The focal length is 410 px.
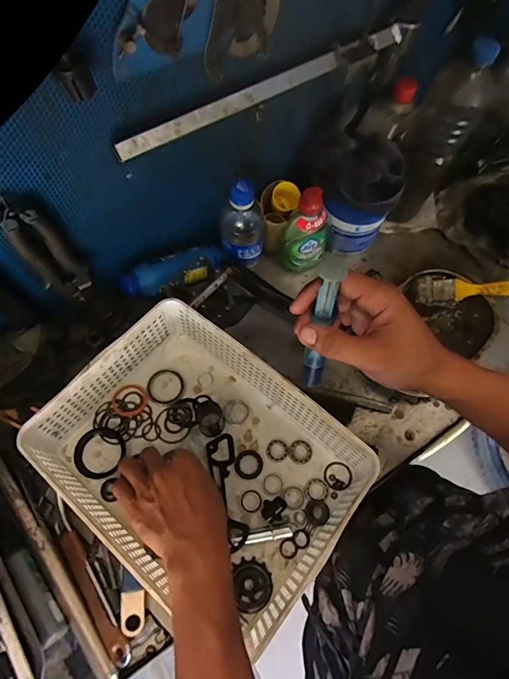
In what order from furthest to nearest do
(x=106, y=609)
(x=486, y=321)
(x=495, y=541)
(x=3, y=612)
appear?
(x=486, y=321), (x=106, y=609), (x=3, y=612), (x=495, y=541)

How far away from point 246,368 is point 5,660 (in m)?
0.369

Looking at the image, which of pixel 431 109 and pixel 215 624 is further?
pixel 431 109

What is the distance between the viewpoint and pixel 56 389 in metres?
0.561

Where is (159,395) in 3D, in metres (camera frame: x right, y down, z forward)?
(-0.126, 0.075, 0.542)

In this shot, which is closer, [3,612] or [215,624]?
[215,624]

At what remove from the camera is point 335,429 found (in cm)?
45.7

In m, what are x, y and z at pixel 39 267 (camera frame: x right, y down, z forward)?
(-0.241, -0.080, 0.456)

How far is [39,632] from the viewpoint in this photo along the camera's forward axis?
42.7cm

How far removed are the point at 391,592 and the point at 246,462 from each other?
0.701 ft

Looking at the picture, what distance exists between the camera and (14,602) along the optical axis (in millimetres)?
432

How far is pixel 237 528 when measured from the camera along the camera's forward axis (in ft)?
1.507

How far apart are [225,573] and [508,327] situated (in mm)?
525

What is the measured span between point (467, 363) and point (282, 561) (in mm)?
301

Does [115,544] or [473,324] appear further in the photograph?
[473,324]

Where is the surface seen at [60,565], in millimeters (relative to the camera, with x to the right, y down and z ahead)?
(-223, 260, 468)

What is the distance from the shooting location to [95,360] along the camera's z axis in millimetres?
475

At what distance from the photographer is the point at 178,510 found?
0.383 m

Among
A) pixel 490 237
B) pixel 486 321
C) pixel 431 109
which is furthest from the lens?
pixel 490 237

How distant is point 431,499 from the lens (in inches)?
19.28

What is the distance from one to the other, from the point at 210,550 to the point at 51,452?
9.89 inches

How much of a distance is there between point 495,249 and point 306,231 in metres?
0.329

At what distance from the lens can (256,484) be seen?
0.494m
